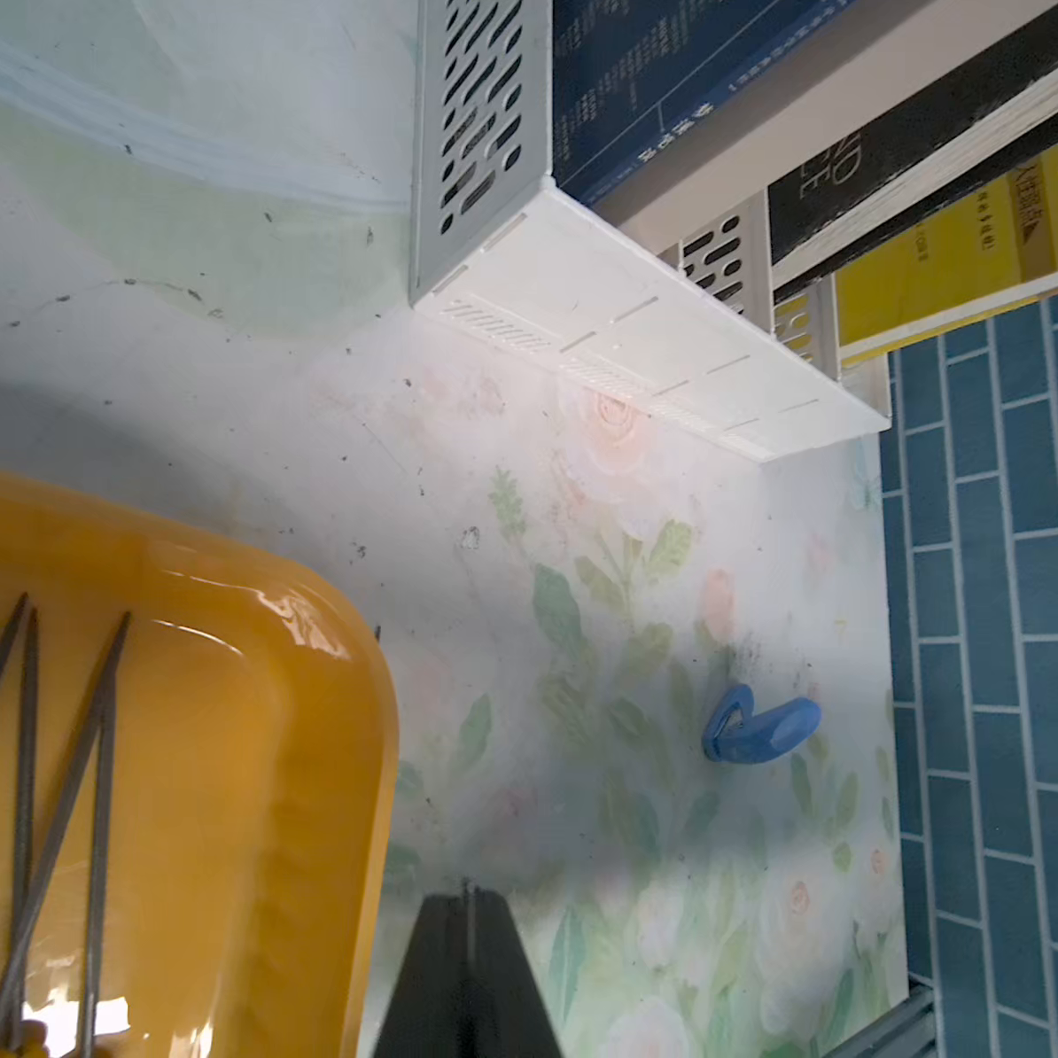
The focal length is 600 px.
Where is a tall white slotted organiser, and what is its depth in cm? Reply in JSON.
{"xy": [524, 269], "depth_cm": 25.5}
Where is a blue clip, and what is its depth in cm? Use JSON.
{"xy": [742, 738], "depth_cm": 37.8}
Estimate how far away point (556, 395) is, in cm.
34.1
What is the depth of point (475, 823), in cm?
27.8
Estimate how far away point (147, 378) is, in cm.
21.1
